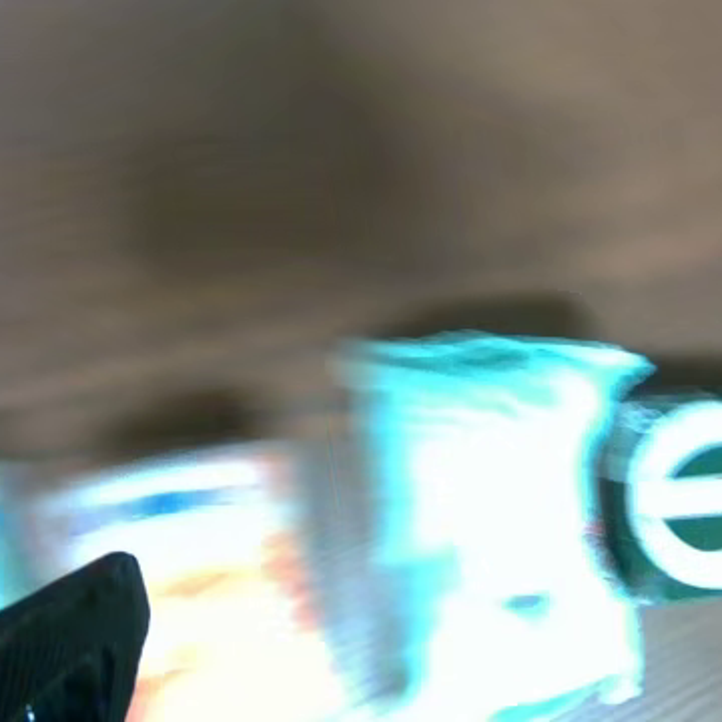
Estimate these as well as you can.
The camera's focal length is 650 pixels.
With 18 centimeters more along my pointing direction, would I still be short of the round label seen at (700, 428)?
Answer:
No
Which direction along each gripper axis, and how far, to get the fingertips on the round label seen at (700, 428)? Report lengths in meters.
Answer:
right by 0.08; down by 0.04; forward by 0.11
